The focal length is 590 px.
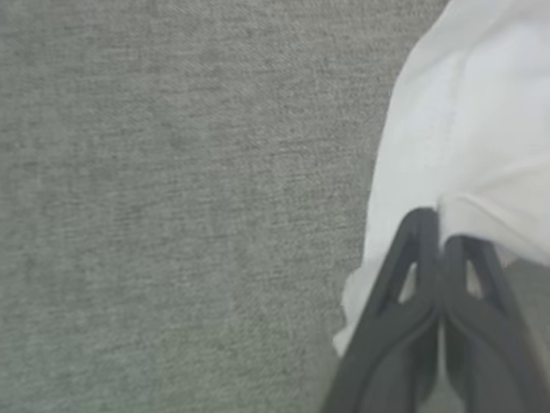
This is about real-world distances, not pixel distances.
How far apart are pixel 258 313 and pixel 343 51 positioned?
0.070m

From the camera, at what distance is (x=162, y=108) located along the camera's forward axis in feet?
0.518

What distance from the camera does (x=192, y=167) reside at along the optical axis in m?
0.152

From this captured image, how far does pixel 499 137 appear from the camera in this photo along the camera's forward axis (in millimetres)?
137

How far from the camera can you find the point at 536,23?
146 millimetres

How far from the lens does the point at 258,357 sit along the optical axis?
0.452ft

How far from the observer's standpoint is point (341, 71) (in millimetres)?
154

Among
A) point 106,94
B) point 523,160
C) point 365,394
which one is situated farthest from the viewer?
point 106,94

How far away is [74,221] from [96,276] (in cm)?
1.4

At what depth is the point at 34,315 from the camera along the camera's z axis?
0.148 metres

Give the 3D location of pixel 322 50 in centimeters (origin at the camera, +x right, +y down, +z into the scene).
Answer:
(1.2, -4.1, 15.7)

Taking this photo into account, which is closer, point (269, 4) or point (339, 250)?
point (339, 250)

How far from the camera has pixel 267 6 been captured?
16.3 centimetres

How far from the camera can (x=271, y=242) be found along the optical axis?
0.472ft

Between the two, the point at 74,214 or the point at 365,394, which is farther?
the point at 74,214

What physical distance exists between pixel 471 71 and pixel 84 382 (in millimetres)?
115

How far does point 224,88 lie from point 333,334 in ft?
0.221

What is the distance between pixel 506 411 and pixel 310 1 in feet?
0.420

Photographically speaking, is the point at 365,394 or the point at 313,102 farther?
the point at 313,102

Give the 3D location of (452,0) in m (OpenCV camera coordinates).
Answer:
(0.047, -0.057, 0.153)

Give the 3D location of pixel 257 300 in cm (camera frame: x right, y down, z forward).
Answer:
(-0.3, 2.1, 14.1)

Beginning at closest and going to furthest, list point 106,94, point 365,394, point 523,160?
point 365,394
point 523,160
point 106,94

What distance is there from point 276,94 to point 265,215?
3.2 cm
